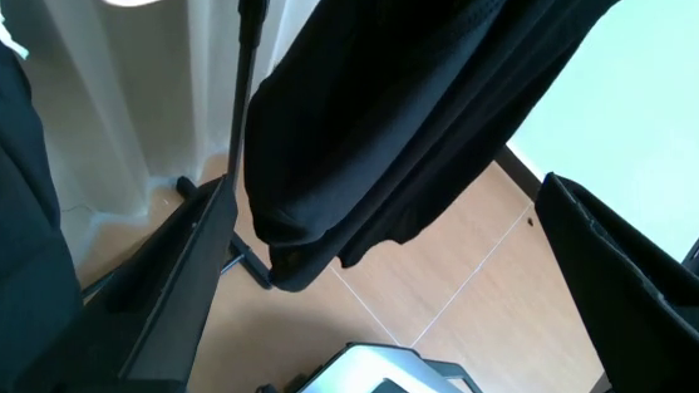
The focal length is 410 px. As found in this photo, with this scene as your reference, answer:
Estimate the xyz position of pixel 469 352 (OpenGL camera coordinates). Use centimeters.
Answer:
(37.6, -48.5, -124.3)

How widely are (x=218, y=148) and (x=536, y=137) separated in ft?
3.554

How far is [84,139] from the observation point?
728 mm

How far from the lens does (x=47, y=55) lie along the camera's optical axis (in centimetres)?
53.4

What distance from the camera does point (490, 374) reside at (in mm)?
1225

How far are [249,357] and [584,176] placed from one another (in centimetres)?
123.4

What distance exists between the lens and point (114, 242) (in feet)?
3.543

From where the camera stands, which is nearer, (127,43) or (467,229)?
(127,43)

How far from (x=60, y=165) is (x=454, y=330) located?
1.114 m

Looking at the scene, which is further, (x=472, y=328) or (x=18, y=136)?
(x=472, y=328)

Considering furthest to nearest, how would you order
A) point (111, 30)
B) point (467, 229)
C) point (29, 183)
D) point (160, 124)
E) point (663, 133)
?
1. point (467, 229)
2. point (663, 133)
3. point (160, 124)
4. point (111, 30)
5. point (29, 183)

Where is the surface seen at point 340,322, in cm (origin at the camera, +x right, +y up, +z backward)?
(-2.4, -36.1, -116.3)

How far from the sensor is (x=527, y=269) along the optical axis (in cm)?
144.2

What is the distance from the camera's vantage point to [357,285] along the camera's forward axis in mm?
1232

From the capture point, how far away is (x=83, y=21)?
1.844ft

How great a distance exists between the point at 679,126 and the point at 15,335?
1.443 metres

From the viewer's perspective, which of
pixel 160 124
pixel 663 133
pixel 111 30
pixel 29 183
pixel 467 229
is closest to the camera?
pixel 29 183

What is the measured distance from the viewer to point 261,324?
110.0 cm

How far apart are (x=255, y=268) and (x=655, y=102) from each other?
1.211 meters

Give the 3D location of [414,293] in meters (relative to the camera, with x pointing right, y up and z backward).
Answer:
(0.207, -0.305, -1.272)

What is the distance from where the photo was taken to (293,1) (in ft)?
2.664

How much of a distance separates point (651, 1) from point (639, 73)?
0.601 feet

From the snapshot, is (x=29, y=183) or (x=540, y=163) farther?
(x=540, y=163)
